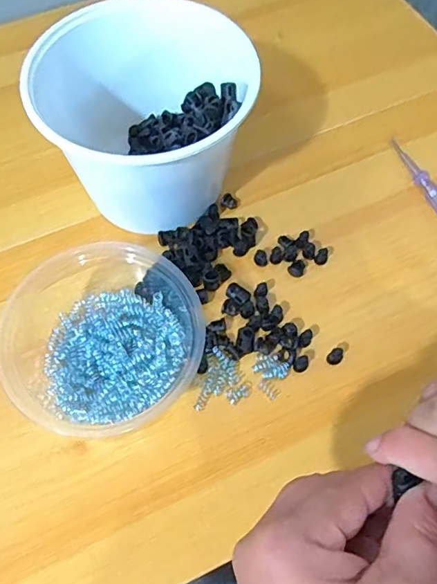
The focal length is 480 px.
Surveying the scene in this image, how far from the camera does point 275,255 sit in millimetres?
401

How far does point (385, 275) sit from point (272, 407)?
0.15 m

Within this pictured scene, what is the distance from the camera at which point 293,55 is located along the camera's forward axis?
51.9 cm

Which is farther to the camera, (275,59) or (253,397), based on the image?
(275,59)

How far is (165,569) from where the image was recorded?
0.30 meters

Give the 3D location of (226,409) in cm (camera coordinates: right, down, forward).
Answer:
(0.6, 8.5, 34.4)

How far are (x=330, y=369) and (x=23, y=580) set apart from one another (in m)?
0.25

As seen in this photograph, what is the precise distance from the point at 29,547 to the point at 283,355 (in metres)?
0.22

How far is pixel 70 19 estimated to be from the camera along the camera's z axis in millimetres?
361

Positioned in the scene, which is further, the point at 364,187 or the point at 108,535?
the point at 364,187

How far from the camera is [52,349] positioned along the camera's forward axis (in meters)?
0.35

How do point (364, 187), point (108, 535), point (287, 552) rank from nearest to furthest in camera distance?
point (287, 552) < point (108, 535) < point (364, 187)

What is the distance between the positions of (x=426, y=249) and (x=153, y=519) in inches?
11.97

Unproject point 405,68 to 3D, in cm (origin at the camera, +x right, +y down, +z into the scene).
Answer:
(18.6, -22.2, 50.1)

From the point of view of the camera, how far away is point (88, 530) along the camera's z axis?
0.31 m

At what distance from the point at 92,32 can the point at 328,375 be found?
31.5cm

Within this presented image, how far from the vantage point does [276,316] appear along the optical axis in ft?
1.23

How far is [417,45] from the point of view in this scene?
51.2 centimetres

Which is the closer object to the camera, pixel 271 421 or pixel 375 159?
pixel 271 421

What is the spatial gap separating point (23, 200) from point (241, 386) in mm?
270

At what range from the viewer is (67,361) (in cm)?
34.1

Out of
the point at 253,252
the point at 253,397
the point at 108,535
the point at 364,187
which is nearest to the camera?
the point at 108,535

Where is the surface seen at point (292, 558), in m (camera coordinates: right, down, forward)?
(0.028, 0.098, 0.175)
